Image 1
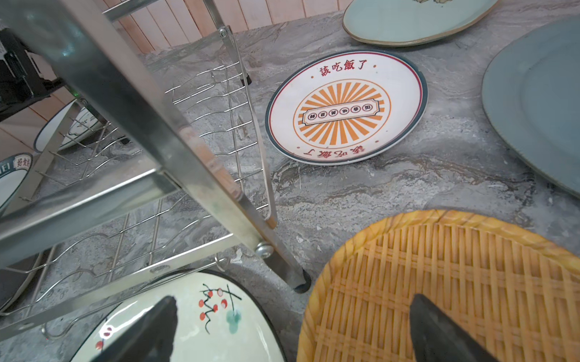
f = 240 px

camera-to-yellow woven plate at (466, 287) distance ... 15.0 cm.
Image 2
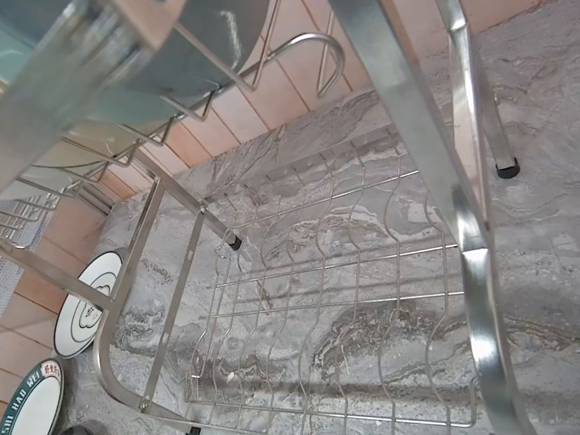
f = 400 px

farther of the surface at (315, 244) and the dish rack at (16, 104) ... The surface at (315, 244).
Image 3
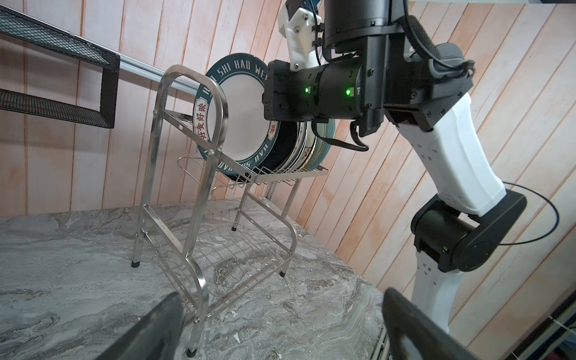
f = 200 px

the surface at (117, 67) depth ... 37.2 cm.
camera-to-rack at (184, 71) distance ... 30.6 cm.
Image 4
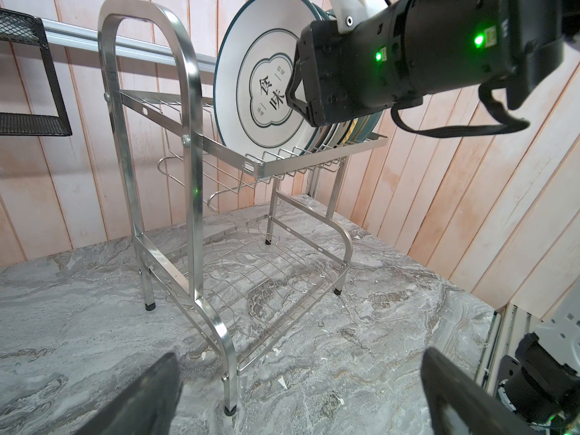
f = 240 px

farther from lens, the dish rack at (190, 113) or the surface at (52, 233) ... The surface at (52, 233).
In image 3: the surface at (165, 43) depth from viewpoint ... 53.9 cm.
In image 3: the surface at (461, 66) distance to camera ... 18.9 cm.
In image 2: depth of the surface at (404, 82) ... 13.8 cm.
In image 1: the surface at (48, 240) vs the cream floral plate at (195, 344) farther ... The cream floral plate at (195, 344).
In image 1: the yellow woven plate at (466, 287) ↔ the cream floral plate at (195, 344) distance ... 19.7 cm.
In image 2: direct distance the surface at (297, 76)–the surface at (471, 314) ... 48.0 cm.
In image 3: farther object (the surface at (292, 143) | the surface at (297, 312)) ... The surface at (297, 312).
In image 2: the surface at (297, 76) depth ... 60.6 cm.
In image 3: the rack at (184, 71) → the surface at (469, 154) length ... 41.2 cm.
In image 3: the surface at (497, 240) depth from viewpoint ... 29.8 cm.
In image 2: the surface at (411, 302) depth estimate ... 37.2 cm.
